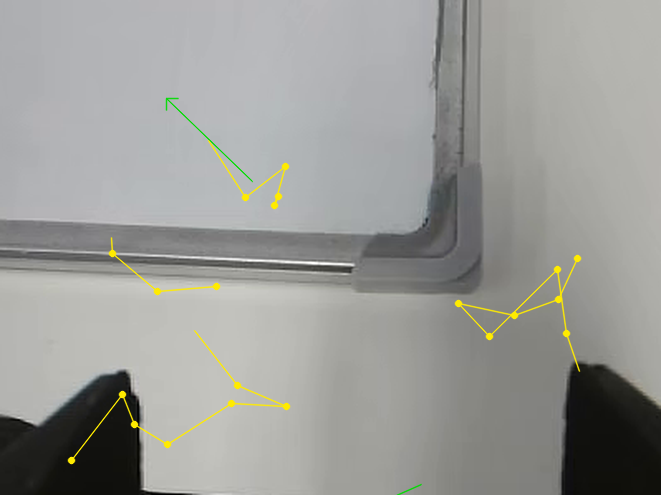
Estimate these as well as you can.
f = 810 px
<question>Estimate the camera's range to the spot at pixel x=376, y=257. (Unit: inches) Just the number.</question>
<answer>11.1</answer>
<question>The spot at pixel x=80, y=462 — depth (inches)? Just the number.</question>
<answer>3.8</answer>
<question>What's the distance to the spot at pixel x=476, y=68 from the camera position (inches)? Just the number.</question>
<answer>12.4</answer>
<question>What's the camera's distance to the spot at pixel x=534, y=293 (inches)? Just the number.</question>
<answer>11.2</answer>
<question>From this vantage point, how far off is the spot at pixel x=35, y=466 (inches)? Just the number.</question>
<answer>3.6</answer>
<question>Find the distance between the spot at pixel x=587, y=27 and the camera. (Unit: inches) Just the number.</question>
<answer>12.6</answer>
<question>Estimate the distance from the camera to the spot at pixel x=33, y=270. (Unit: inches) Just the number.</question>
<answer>12.0</answer>
